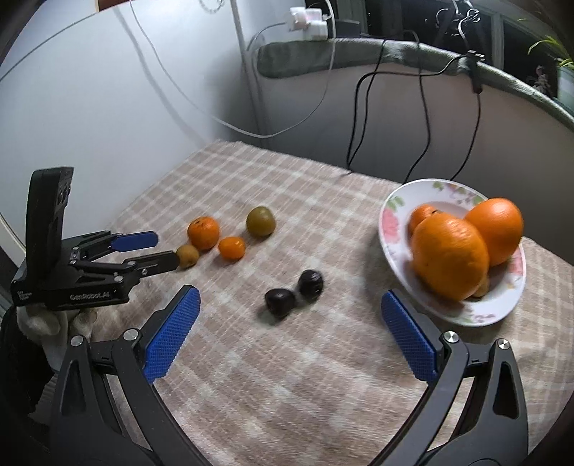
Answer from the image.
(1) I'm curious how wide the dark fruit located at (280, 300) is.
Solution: Measured across, the dark fruit located at (280, 300) comes to 24 mm.
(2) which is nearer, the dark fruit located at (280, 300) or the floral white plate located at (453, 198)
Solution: From the camera's viewpoint, the closer of the dark fruit located at (280, 300) and the floral white plate located at (453, 198) is the dark fruit.
